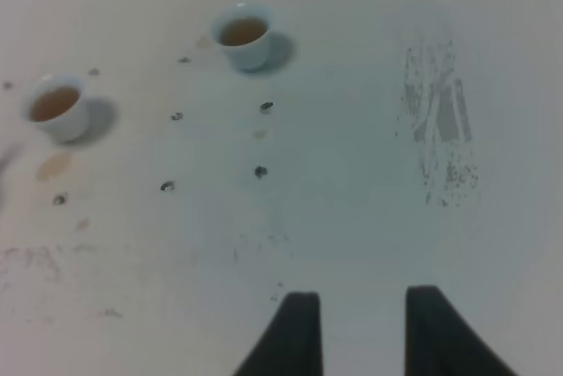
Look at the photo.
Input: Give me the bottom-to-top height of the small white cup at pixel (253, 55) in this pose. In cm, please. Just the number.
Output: 4.9
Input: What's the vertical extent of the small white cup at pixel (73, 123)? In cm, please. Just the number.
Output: 4.7
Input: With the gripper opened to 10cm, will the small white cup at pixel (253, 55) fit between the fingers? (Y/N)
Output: Y
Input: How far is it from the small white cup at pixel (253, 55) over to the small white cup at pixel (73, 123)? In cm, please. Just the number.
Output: 15.6
